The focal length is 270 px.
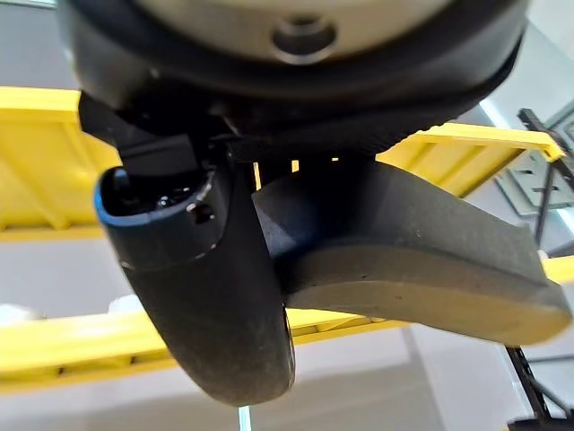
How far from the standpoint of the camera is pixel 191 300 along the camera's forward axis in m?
0.070

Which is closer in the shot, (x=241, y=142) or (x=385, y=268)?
(x=241, y=142)

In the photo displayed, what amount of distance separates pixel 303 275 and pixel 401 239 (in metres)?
0.035

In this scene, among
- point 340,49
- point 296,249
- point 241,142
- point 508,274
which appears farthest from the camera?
point 508,274

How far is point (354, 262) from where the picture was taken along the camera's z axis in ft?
0.291

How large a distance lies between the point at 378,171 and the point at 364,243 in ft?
0.119

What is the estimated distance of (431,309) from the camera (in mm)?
120

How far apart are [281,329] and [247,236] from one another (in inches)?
1.60

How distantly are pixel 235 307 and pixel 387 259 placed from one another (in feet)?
0.170

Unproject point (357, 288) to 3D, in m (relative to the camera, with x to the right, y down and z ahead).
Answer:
(0.025, 0.022, 0.093)

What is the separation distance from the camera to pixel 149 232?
0.188 feet

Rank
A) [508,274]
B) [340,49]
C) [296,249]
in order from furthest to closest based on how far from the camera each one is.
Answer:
[508,274] > [296,249] > [340,49]

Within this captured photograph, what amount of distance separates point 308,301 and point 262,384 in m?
0.034

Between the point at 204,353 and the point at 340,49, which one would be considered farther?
the point at 204,353

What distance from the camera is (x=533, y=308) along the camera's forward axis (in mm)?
135

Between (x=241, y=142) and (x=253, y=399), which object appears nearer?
(x=241, y=142)

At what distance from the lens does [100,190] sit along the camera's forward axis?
62 mm

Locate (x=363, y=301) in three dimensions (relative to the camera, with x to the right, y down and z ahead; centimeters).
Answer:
(2.9, 2.8, 10.1)

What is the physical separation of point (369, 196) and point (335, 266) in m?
0.030

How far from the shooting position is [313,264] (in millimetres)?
89

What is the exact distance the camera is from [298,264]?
9.0 cm

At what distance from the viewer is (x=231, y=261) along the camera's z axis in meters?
0.068

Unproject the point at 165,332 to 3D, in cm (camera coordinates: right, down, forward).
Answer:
(-3.5, 3.1, 7.8)
